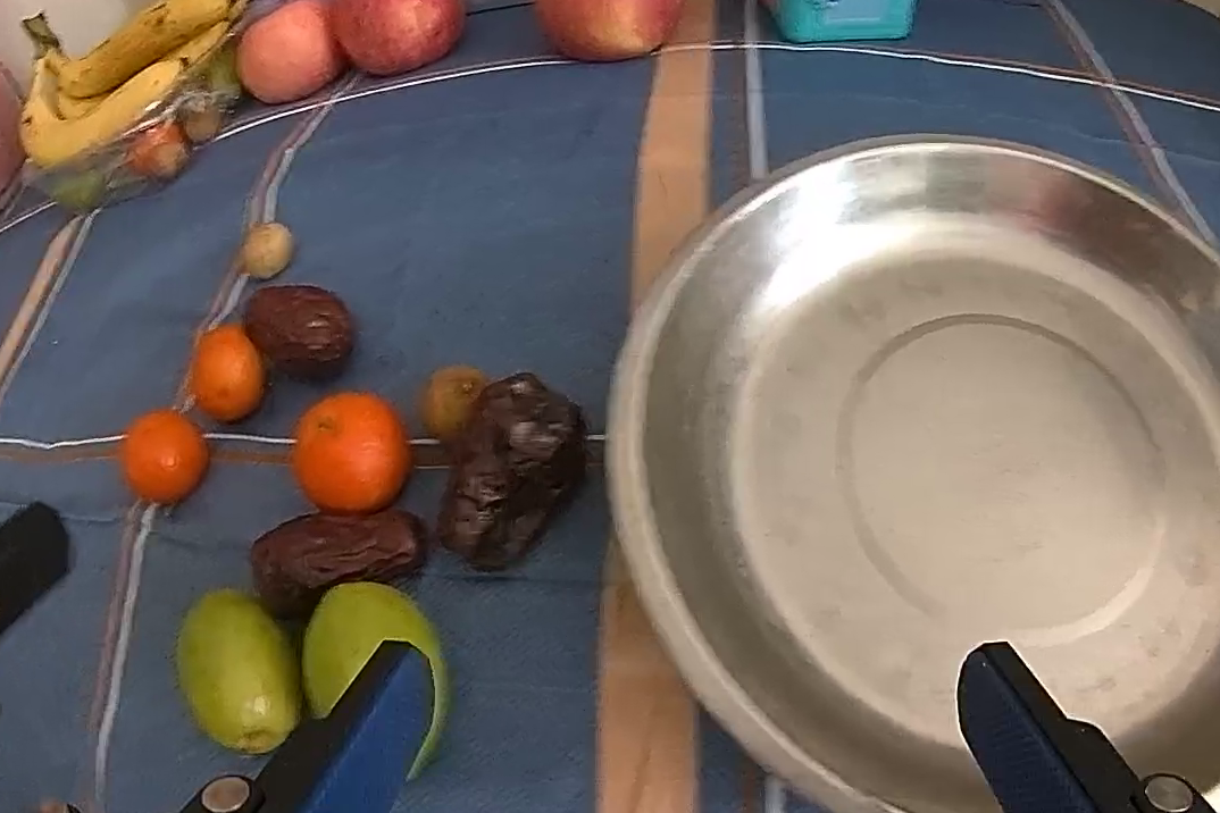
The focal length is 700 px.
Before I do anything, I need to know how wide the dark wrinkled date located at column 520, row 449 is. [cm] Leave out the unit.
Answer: 3.5
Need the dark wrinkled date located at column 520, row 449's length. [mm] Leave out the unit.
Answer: 52
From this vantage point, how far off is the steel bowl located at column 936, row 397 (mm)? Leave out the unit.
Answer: 211
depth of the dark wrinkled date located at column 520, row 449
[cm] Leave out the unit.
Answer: 18.1
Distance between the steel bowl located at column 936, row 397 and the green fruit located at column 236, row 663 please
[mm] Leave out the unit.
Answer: 224
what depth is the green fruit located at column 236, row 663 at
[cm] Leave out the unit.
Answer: 15.9
